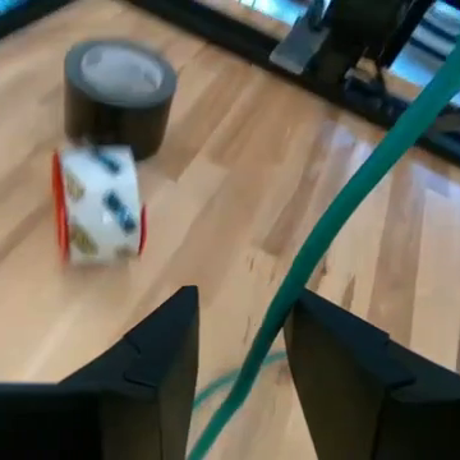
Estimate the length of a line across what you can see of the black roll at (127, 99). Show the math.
True size ≈ 9.4 cm
Endpoints: (66, 84), (168, 109)
Size in pixels = √((168 − 66)² + (109 − 84)²) = 105 px
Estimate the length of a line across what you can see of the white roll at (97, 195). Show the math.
True size ≈ 8.3 cm
Endpoints: (94, 147), (103, 262)
Size in pixels = √((103 − 94)² + (262 − 147)²) = 115 px
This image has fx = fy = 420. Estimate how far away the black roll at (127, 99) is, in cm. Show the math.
Distance = focal length × true size ÷ size in pixels = 420 × 9.4 ÷ 105 = 37.6 cm
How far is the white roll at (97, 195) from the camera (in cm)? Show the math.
Distance = focal length × true size ÷ size in pixels = 420 × 8.3 ÷ 115 = 30.3 cm
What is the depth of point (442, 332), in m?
0.393
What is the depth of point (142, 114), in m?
0.377
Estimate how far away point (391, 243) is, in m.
0.451
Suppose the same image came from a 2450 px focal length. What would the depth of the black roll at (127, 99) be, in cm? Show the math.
Distance = focal length × true size ÷ size in pixels = 2450 × 9.4 ÷ 105 = 219.3 cm
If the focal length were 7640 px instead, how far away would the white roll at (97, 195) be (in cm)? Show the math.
Distance = focal length × true size ÷ size in pixels = 7640 × 8.3 ÷ 115 = 551.4 cm
